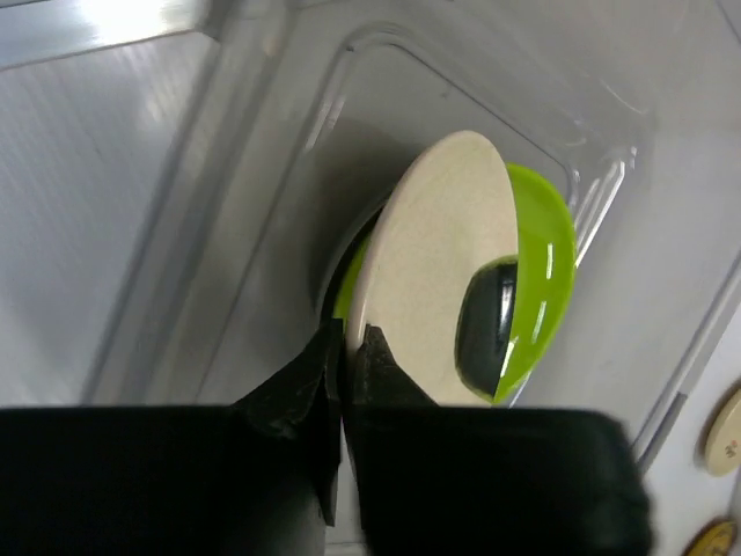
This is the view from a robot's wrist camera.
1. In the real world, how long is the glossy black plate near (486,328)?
Roughly 6.6 cm.
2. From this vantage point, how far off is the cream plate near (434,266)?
Roughly 18.5 cm.
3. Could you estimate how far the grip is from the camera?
Roughly 12.1 cm.
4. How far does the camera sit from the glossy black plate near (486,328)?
Roughly 22.1 cm.
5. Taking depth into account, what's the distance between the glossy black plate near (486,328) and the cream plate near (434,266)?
Roughly 5.6 cm.
